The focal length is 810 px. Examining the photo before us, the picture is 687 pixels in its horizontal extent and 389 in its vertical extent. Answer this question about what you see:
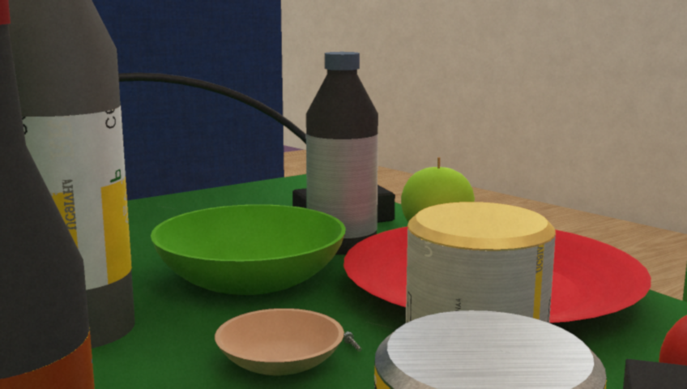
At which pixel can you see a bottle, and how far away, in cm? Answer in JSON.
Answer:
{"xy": [343, 150], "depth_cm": 67.7}

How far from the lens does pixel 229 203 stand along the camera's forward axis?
2.846ft

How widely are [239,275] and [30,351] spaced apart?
0.330 meters

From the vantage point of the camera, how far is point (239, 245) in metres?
0.687

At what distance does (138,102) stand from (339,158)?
36.8 cm

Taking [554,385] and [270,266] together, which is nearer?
[554,385]

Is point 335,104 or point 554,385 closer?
point 554,385

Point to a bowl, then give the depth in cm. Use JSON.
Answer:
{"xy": [279, 340], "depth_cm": 52.1}

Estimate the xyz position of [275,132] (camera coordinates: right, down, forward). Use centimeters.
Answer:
(-9.0, -8.1, 106.4)

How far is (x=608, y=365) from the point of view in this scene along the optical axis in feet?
1.633

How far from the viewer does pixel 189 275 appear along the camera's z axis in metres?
0.582

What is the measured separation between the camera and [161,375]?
1.587 ft

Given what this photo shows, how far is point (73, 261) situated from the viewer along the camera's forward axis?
0.829 feet

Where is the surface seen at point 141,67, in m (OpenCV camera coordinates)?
(-0.235, -0.147, 0.944)

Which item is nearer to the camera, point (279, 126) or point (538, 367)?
point (538, 367)

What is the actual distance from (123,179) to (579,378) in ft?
1.177

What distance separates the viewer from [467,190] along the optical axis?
2.404 feet

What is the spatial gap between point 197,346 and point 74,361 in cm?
27.4

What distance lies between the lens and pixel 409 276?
41.4 cm
